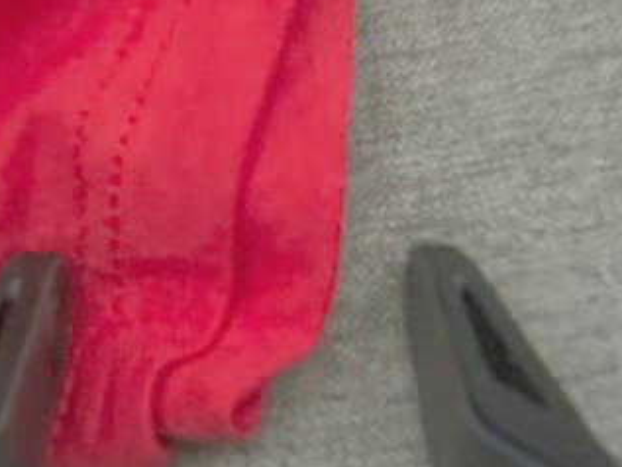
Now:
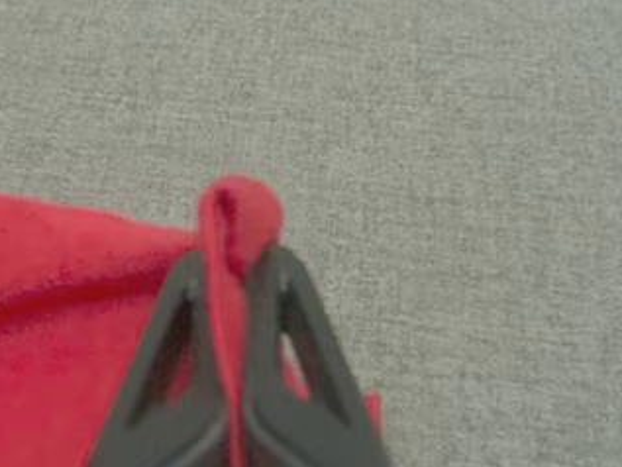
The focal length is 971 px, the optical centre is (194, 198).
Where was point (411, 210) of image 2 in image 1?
out of view
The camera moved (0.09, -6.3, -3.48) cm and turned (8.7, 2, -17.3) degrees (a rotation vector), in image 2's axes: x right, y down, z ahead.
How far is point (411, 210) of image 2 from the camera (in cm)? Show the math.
Match in image 1: out of view, so can't triangulate
Depth by eye ≈ 20.4 cm
